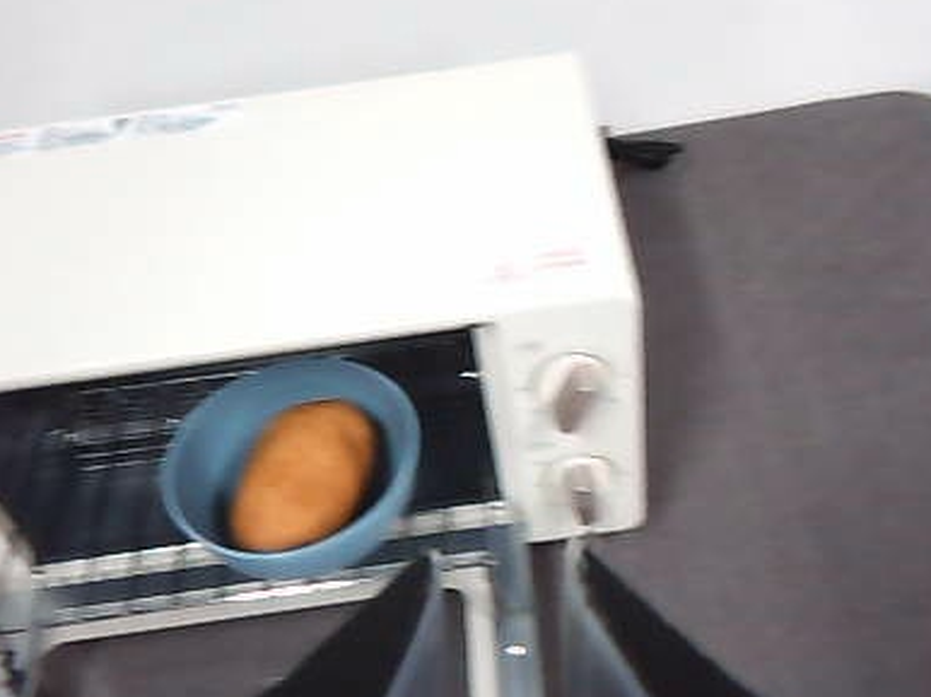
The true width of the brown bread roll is 5.7 cm.
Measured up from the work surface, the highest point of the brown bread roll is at 13.3 cm.
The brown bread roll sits 51.7 cm from the camera.
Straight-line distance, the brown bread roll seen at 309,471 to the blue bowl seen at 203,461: 6.7 cm.
